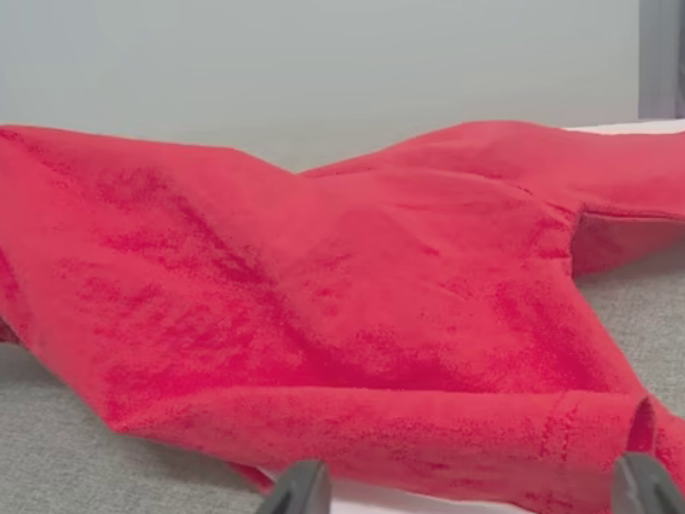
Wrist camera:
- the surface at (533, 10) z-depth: 27 inches
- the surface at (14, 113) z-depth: 42 inches
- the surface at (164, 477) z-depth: 9 inches
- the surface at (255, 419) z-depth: 8 inches
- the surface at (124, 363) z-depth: 9 inches
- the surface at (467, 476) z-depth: 7 inches
